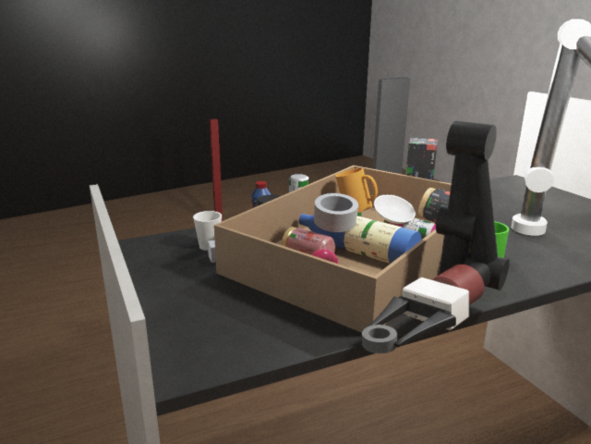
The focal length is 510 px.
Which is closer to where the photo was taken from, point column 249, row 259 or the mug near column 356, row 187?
Pretty sure it's point column 249, row 259.
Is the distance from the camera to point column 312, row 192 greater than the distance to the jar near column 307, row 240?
yes
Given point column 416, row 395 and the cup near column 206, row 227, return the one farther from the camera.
point column 416, row 395
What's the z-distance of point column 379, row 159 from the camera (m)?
Close to 2.82 metres.
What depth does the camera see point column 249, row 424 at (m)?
Around 1.75 metres.
